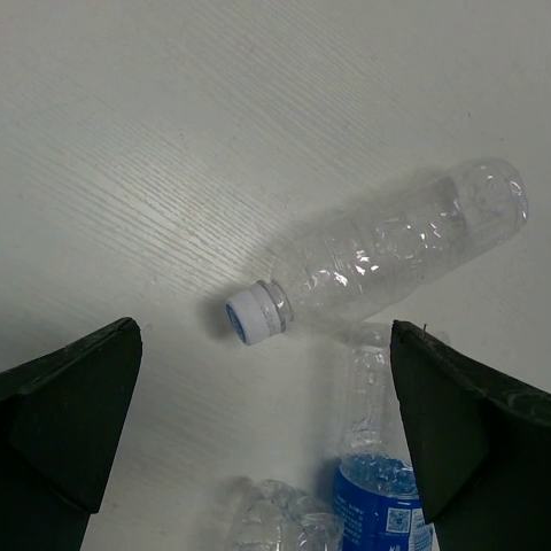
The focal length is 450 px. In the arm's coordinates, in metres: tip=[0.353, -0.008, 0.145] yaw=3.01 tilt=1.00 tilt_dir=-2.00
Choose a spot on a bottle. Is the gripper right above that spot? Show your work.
Bottle: pixel (350, 269)
Spot straight below the gripper: (182, 317)
Error right in the picture ≈ 0.081 m
Error up in the picture ≈ 0.027 m
Picture right, in the arm's axes = (cos(yaw), sin(yaw)) = (cos(3.01), sin(3.01)) = (-0.991, 0.131)
Picture up, in the arm's axes = (-sin(yaw), cos(yaw)) = (-0.131, -0.991)
Move = error right × picture right + error up × picture up = 0.081 × (-0.991, 0.131) + 0.027 × (-0.131, -0.991) = (-0.084, -0.016) m
Goal = tip + move = (0.353, -0.008) + (-0.084, -0.016) = (0.269, -0.024) m
Length of the move = √((-0.084)² + (-0.016)²) = 0.086 m
Lined up (within 0.02 m)? 0.086 ≥ 0.02, so no
